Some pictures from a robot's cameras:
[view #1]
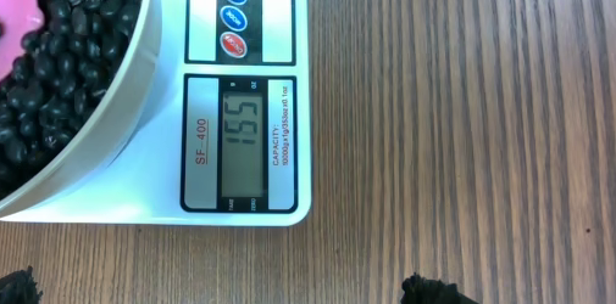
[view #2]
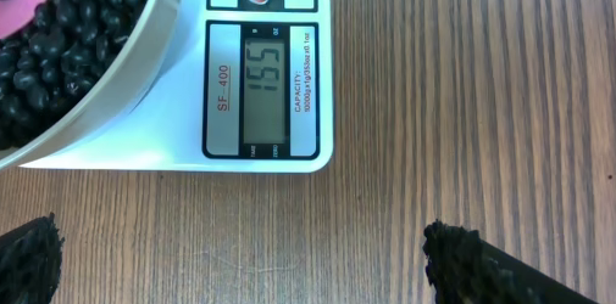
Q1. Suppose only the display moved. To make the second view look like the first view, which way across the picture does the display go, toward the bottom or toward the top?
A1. toward the bottom

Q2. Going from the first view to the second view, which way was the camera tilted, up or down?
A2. down

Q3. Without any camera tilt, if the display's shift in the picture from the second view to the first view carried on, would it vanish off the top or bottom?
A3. bottom

